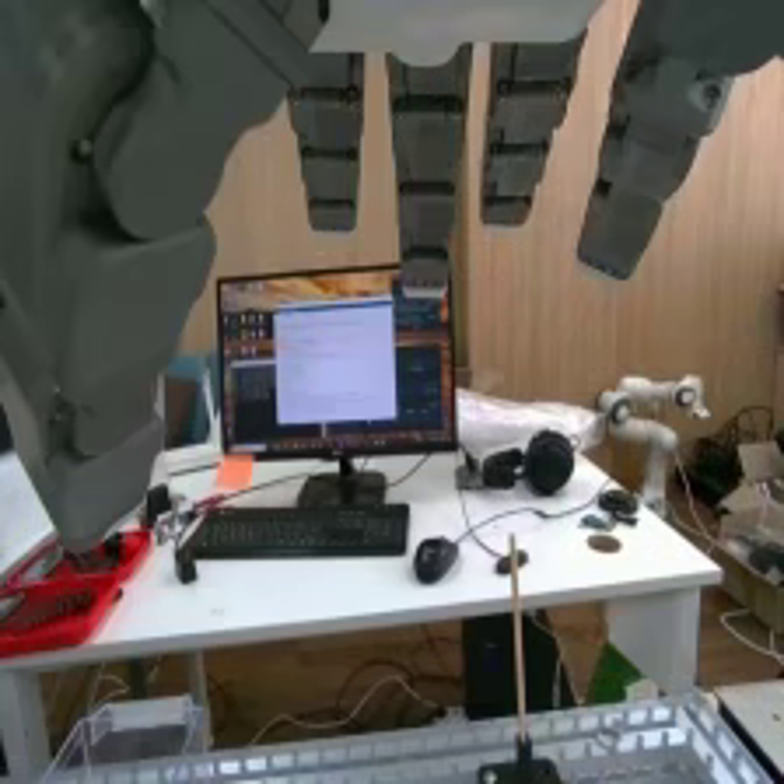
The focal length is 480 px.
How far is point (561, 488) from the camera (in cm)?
105.3
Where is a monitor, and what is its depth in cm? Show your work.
Pixel: (341, 365)
Endpoints: (220, 377), (454, 369)
Span in the image = √((454 − 220)² + (377 − 369)²) = 234 px
Physical span ≈ 53.8 cm
Distance from the camera = focal length × physical span ÷ span in the image = 480 × 53.8 ÷ 234 = 110.4 cm
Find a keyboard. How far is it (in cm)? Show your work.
Pixel: (330, 533)
Endpoints: (197, 534), (407, 530)
Span in the image = √((407 − 197)² + (534 − 530)²) = 210 px
Physical span ≈ 42.5 cm
Distance from the camera = focal length × physical span ÷ span in the image = 480 × 42.5 ÷ 210 = 97.1 cm
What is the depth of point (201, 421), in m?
2.31
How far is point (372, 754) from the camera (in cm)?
44.6
